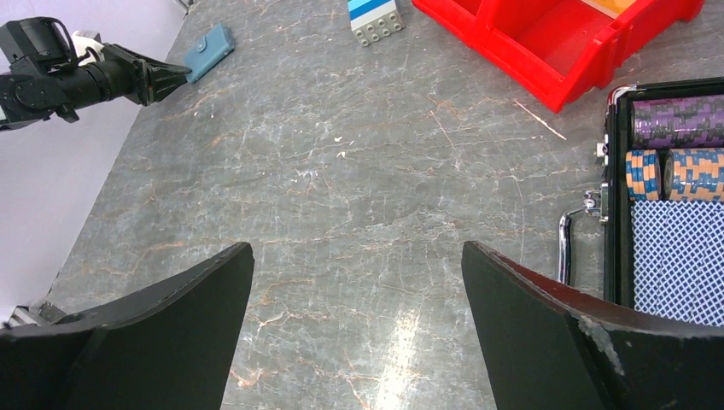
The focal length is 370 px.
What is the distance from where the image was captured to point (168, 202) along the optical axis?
1.906 feet

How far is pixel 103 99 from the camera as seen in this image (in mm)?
560

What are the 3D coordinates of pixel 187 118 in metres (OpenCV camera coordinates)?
(-0.301, -0.154, 0.640)

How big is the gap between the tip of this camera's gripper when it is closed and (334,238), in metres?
0.271

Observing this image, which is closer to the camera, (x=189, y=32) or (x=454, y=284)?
(x=454, y=284)

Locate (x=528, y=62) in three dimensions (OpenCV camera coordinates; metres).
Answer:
(0.156, -0.133, 0.338)

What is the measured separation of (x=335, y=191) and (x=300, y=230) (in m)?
0.063

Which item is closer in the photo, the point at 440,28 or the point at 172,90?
the point at 440,28

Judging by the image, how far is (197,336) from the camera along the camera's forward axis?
0.098 metres

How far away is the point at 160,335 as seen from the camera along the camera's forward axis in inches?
3.19

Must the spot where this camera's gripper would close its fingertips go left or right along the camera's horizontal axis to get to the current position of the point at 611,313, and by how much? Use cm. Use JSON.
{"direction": "right", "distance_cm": 5.4}

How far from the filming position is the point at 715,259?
0.243 m

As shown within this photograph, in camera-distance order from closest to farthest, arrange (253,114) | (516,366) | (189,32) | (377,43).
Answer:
1. (516,366)
2. (377,43)
3. (253,114)
4. (189,32)

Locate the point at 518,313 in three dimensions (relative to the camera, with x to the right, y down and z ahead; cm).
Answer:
(4.2, 2.8, 9.7)

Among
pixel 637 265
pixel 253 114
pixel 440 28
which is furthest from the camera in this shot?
pixel 253 114

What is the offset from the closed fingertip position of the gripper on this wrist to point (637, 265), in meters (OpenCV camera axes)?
(0.199, 0.025, 0.111)

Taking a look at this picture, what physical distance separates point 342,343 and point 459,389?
4.70 inches

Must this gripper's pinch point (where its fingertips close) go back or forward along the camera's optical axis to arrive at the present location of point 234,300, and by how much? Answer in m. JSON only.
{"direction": "back", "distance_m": 0.023}

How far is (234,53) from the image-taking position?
25.40 inches

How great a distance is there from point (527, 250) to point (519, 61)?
17.8 cm

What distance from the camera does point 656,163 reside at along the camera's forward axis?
0.878 feet

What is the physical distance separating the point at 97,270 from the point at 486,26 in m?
0.672

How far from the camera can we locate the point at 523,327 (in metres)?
0.094

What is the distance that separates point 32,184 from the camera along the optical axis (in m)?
0.661

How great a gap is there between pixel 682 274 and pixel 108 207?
2.581 feet

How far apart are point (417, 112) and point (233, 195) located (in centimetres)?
27.7

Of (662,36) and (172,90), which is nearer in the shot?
(662,36)
